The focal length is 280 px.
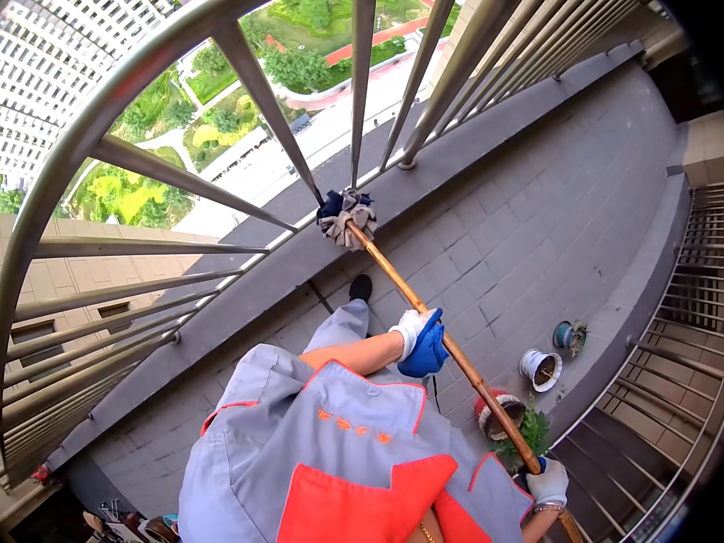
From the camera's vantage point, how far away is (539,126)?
47.68 inches

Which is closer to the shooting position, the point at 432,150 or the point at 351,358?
the point at 351,358

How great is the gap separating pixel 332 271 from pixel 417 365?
842mm

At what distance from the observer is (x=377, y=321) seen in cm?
131.1

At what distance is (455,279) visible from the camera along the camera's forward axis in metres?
1.325

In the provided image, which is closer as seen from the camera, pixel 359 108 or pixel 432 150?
pixel 359 108

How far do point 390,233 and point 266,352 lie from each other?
3.577 ft

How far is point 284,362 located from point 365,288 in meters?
0.985

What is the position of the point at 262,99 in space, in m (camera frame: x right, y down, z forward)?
(-0.089, -0.162, 0.212)

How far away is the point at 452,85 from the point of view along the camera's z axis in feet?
1.528

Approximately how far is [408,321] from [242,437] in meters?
0.391

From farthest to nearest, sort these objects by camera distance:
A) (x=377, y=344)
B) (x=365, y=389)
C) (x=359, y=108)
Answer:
(x=377, y=344) > (x=359, y=108) > (x=365, y=389)

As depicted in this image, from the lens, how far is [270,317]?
51.25 inches

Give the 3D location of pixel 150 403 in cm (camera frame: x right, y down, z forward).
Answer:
(-135.0, 86.6, 126.5)

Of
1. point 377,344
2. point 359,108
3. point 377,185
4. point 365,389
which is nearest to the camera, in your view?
point 365,389

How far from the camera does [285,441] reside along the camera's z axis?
18.4cm

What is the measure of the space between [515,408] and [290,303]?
4.213ft

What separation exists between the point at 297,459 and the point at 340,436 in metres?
0.066

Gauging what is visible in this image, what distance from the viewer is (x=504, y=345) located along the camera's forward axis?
4.433 feet

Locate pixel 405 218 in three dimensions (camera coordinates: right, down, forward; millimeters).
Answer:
(215, -255, 1328)

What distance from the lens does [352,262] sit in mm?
1301

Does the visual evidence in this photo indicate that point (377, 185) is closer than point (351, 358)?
No

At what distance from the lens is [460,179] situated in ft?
4.144
